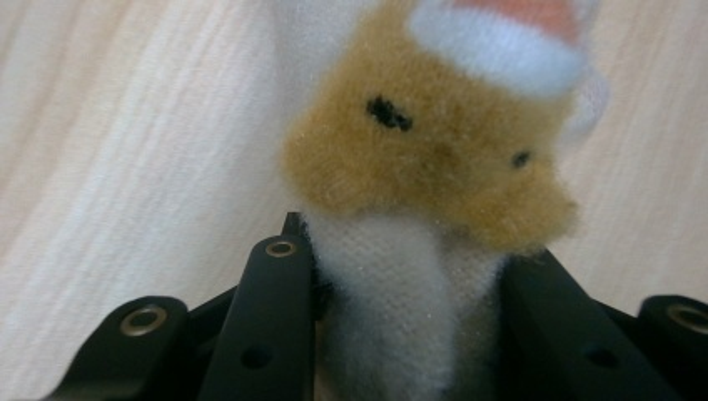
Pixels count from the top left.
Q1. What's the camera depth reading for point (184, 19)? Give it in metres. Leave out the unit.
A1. 0.119

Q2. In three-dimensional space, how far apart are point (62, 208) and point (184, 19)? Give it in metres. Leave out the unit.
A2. 0.071

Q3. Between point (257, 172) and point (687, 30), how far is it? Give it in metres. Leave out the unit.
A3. 0.162

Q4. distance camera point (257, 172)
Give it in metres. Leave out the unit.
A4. 0.113

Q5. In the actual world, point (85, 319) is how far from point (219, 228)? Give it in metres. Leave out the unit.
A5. 0.045

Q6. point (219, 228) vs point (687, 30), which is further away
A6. point (687, 30)

